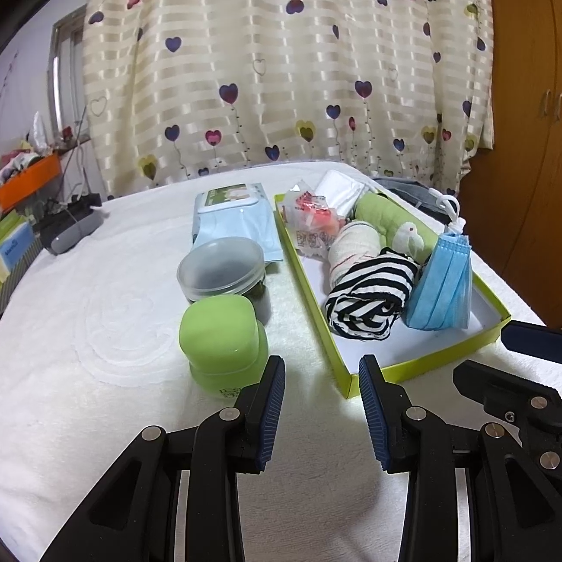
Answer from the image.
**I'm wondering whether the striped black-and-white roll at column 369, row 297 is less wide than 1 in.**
No.

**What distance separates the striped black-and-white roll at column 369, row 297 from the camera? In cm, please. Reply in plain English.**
From the lens, the striped black-and-white roll at column 369, row 297 is about 18.3 cm away.

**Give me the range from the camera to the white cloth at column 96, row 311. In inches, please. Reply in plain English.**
From where the picture was taken, the white cloth at column 96, row 311 is about 8.8 in away.

